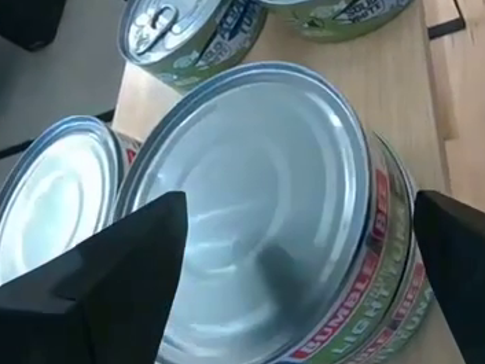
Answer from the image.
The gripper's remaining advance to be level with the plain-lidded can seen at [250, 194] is 0.8 cm.
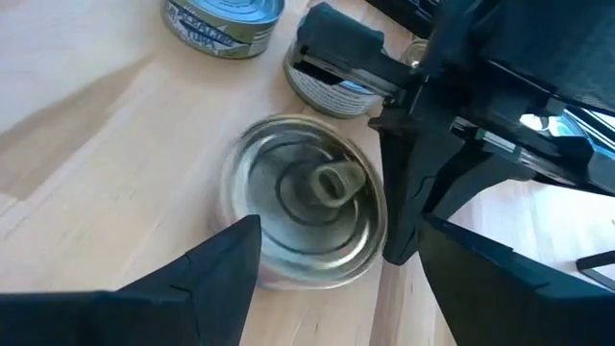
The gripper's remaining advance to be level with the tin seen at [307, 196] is 5.0 cm.
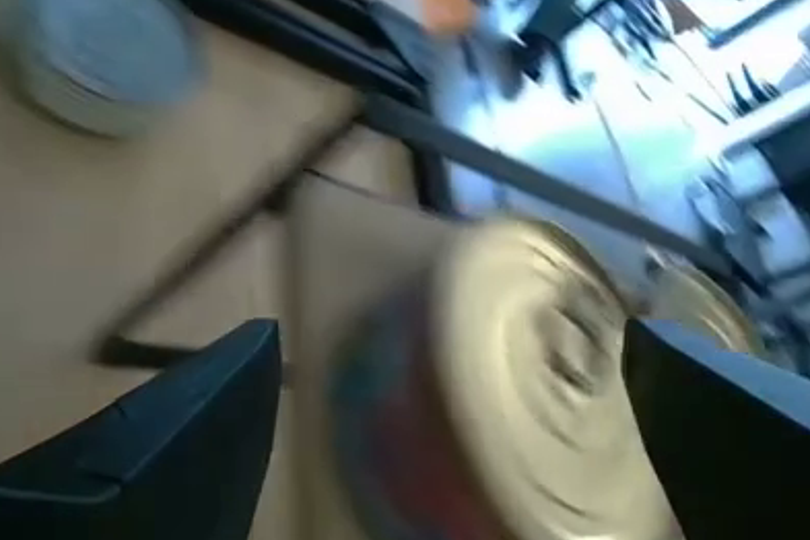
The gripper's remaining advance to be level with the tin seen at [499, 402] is 2.2 cm.
